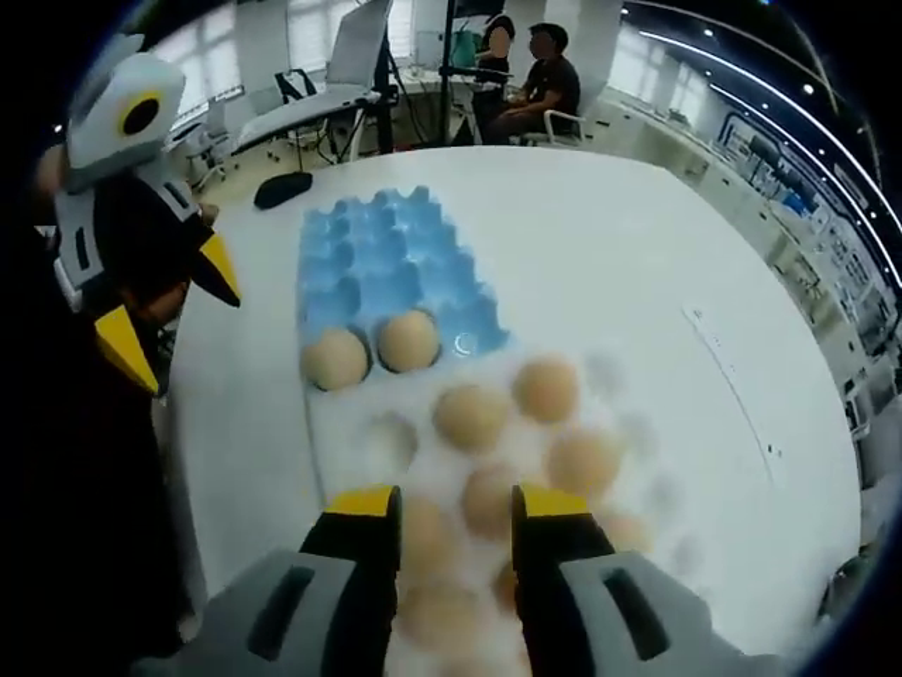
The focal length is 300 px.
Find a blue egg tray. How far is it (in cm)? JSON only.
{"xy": [381, 260], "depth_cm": 24.8}
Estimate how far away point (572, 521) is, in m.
0.078
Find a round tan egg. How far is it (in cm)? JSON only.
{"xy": [333, 363], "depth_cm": 16.8}
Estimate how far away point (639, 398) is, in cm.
18.5
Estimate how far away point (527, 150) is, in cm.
51.8
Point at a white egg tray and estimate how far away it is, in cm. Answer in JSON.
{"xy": [374, 433], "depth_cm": 16.1}
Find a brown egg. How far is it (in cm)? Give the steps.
Position in the image: (471, 415)
Edge pixels: (437, 402), (501, 431)
Span in pixels = sqrt((501 - 437)^2 + (431 - 402)^2) = 70 px
Actual span: about 4.0 cm
Depth = focal length * actual span / span in pixels = 300 * 4.0 / 70 = 17.1 cm
